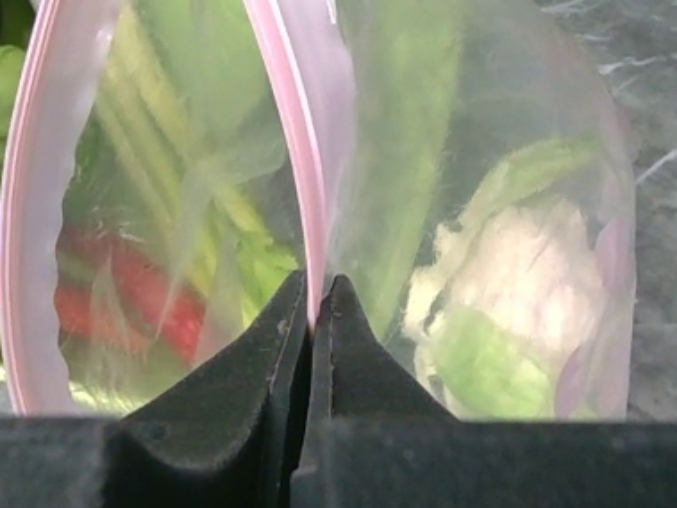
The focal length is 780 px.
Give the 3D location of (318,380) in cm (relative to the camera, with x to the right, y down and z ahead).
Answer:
(-0.2, 1.5, 9.2)

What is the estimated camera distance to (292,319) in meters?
0.12

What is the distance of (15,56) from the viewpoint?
1.286ft

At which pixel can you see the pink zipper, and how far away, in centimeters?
[66, 68], 15.9 centimeters

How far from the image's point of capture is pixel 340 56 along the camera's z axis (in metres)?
0.12

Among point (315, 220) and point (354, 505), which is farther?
point (315, 220)

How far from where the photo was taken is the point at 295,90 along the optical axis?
11.4 centimetres

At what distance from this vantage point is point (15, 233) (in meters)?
0.17

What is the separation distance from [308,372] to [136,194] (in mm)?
95

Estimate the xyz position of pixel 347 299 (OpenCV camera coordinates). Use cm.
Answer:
(0.1, 0.7, 12.4)

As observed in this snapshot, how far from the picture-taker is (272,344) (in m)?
0.10

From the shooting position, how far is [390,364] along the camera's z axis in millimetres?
97

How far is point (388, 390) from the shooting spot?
0.09 m

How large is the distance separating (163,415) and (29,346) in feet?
0.34

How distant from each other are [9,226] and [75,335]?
2.8 centimetres

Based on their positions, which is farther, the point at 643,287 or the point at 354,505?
the point at 643,287

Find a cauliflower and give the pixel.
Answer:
(515,274)

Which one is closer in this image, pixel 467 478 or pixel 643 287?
pixel 467 478

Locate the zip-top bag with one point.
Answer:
(472, 86)

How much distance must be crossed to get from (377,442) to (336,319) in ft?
0.27
